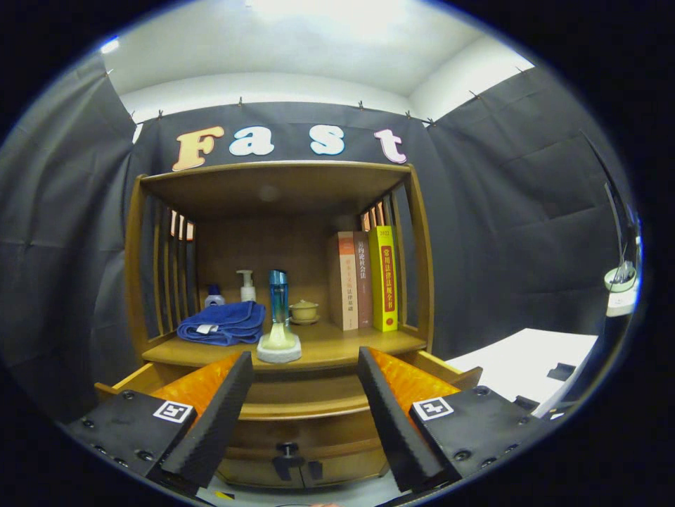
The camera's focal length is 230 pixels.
1. How far does the camera sit from the folded blue towel at (x=223, y=323)?
about 44.8 cm
2. camera to the pump bottle at (x=247, y=285) distance pls
about 67.4 cm
3. Which of the tall blue bottle at (x=278, y=295) and the surface at (x=216, y=182) is at the front, depth-wise?
the surface at (x=216, y=182)
4. dist the tall blue bottle at (x=278, y=295) to the pump bottle at (x=247, y=285)?
about 10.9 cm
5. does the small lidded cup at (x=304, y=310) exceed 100 cm in distance from the camera
Yes or no?
no
